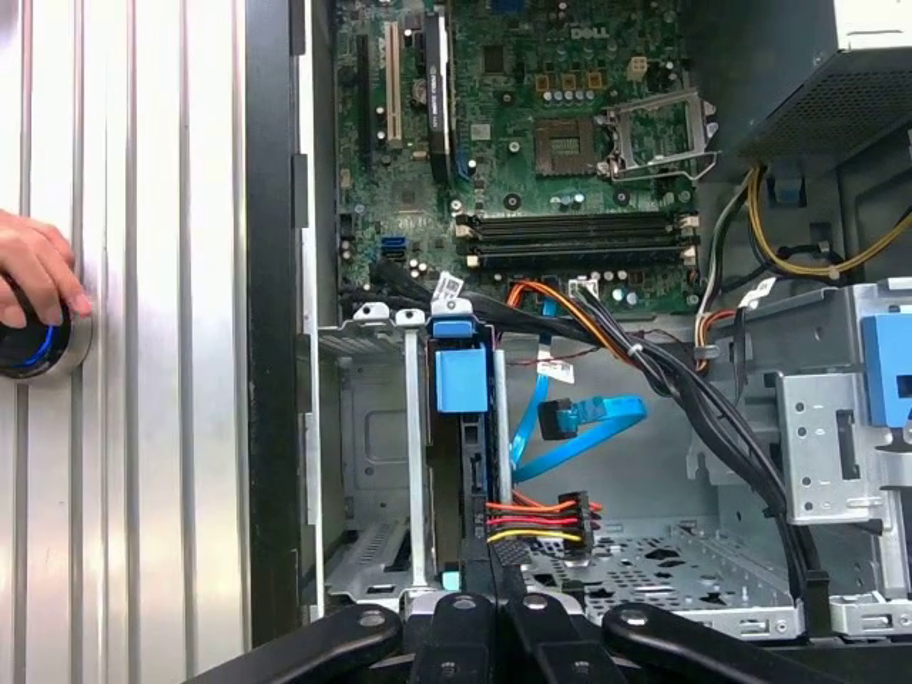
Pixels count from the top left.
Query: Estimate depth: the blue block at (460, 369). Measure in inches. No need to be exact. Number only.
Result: 9
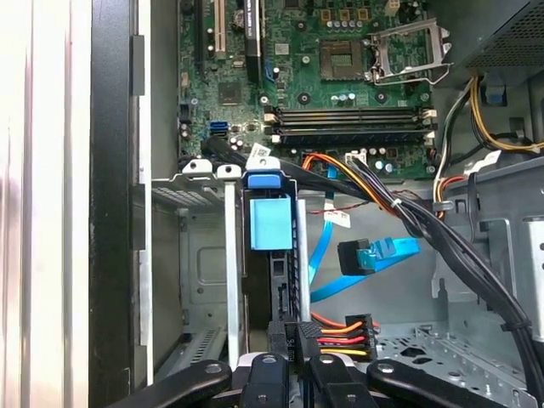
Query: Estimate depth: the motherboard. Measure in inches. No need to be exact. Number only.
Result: 13
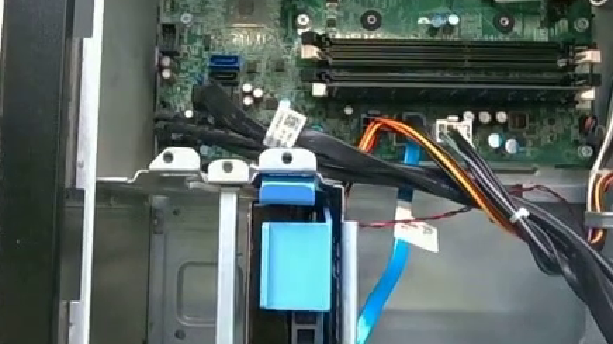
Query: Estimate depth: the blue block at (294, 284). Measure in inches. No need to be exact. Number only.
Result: 7
